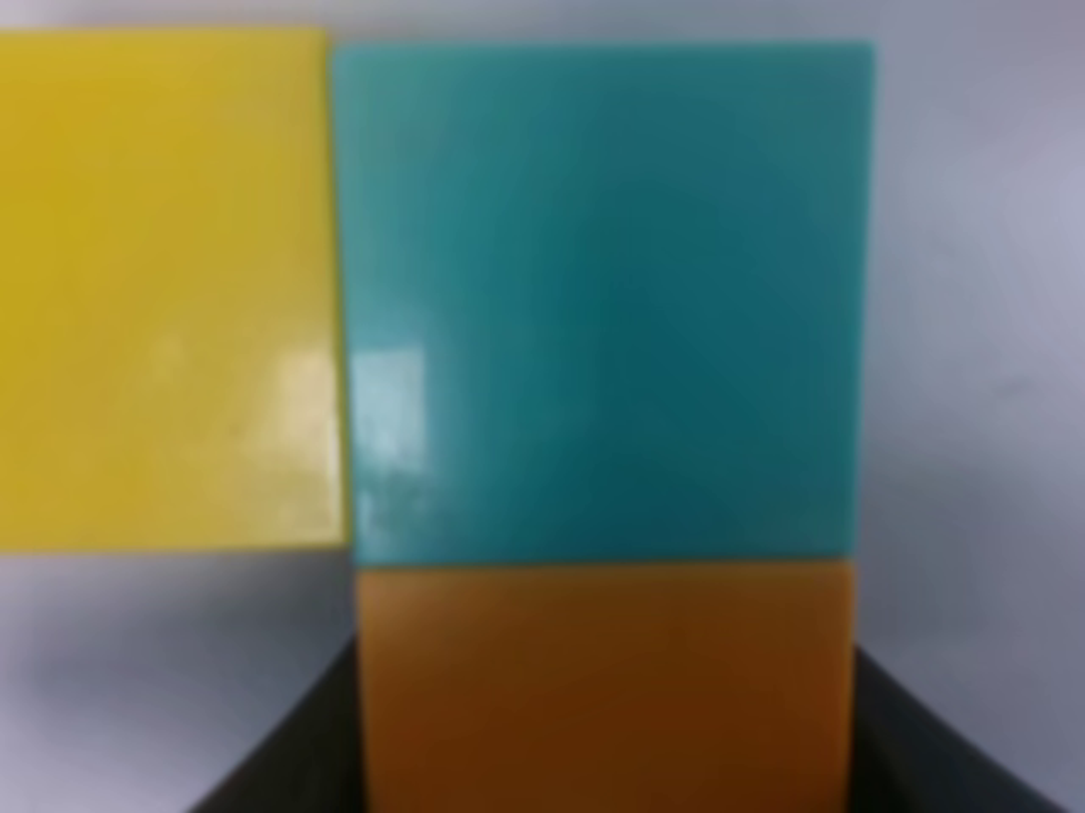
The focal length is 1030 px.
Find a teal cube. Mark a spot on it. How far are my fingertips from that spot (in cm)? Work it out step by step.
Where the fingertips would meet: at (567, 664), depth ≈ 12.0 cm
Teal cube: at (602, 297), depth ≈ 8.8 cm
Ahead = object depth − fingertip depth = 8.8 − 12.0 = -3.2 cm
Right of the fingertips ≈ 0.2 cm
Down from the fingertips ≈ -3.9 cm
Total distance = √(ahead² + right² + down²) = √((-3.2)² + 0.2² + (-3.9)²) = 5.0 cm
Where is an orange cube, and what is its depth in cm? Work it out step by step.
Position in the image: (602, 678)
Opposite edges: (361, 685), (851, 685)
Size in the image = 851 − 361 = 490 px
True size ≈ 4.5 cm
Distance = focal length × true size / size in the image = 1030 × 4.5 / 490 = 9.5 cm
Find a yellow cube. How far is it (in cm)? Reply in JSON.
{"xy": [163, 288], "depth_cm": 8.9}
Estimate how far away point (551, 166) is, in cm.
8.6
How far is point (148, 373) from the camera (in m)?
0.089
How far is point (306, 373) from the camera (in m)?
0.090
